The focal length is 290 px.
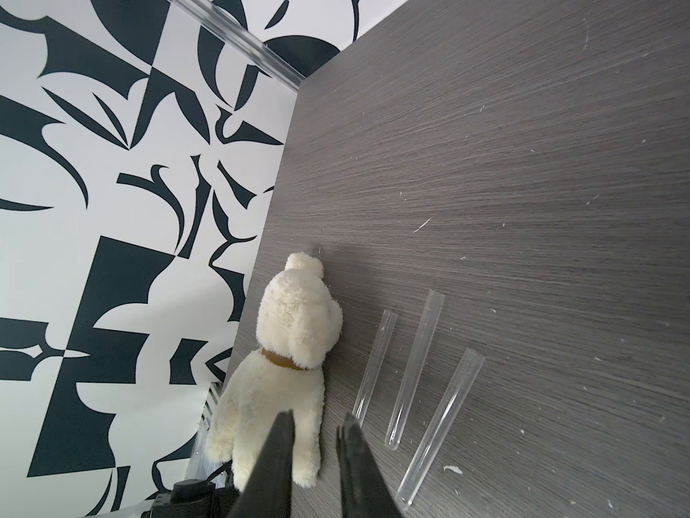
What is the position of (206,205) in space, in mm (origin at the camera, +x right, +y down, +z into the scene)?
(-312, -112, 629)

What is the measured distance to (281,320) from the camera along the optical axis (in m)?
0.317

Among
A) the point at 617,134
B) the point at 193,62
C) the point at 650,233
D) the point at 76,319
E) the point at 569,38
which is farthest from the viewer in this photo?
the point at 193,62

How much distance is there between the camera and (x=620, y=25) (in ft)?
0.795

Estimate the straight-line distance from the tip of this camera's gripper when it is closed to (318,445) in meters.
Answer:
0.313

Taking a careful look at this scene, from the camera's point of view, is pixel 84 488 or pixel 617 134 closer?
pixel 617 134

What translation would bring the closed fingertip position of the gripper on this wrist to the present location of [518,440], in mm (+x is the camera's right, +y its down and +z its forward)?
(133, 73, 127)

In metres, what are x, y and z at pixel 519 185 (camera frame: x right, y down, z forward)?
(0.153, -0.061, 0.268)

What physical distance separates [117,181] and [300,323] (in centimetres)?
48.1

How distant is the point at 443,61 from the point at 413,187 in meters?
0.158

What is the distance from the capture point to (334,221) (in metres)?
0.473

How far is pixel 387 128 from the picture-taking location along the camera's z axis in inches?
16.89

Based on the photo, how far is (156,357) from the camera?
0.586 m

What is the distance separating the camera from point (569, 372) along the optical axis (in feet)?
0.690

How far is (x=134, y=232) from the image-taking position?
0.546 metres

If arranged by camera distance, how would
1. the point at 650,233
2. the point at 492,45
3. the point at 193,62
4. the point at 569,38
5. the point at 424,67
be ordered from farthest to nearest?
the point at 193,62 → the point at 424,67 → the point at 492,45 → the point at 569,38 → the point at 650,233

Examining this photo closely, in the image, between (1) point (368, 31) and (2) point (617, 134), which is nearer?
(2) point (617, 134)

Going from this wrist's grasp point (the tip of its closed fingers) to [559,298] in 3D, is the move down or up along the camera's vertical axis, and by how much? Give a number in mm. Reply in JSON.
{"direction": "up", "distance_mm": 24}

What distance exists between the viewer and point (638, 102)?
222mm

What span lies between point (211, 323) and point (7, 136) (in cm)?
45.6

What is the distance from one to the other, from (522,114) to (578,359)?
0.203 m

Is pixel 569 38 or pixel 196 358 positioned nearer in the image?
pixel 569 38

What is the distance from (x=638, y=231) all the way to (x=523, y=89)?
15.9 centimetres

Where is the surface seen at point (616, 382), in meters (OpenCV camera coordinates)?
(0.169, 0.072, 0.193)

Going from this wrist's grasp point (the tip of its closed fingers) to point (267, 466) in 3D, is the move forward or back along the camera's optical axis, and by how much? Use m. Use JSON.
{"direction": "back", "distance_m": 0.026}

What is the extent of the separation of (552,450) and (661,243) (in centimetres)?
14.3

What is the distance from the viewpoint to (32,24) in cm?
43.4
